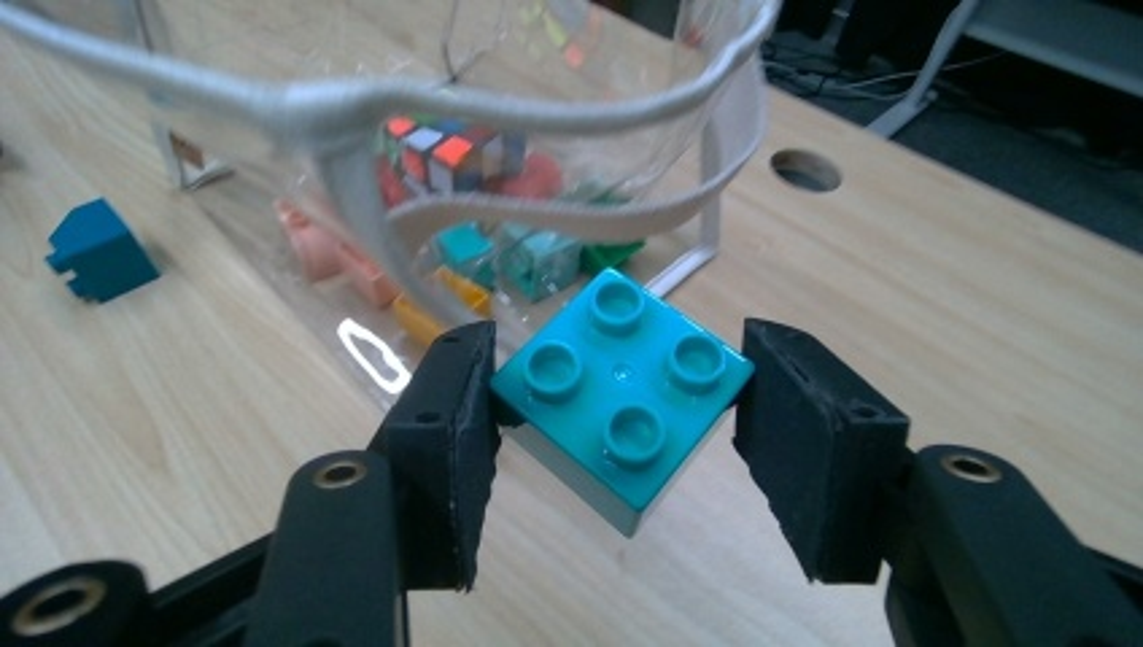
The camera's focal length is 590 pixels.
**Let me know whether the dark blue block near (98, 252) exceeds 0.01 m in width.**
yes

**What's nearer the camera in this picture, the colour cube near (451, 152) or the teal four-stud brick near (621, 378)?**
Pretty sure it's the teal four-stud brick.

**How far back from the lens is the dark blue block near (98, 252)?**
Approximately 26.4 cm.

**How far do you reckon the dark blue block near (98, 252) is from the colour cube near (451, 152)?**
Roughly 16.6 cm.

